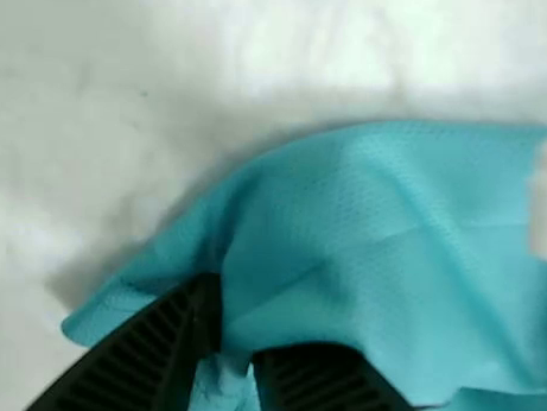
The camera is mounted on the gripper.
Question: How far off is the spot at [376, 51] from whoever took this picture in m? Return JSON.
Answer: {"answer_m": 0.107}

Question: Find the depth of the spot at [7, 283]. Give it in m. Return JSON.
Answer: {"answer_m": 0.130}

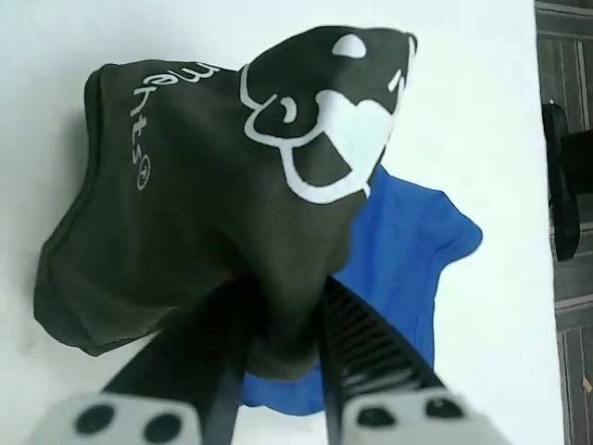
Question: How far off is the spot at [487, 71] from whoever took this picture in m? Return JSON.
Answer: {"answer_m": 0.338}

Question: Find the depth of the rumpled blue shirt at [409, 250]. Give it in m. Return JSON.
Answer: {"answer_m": 0.294}

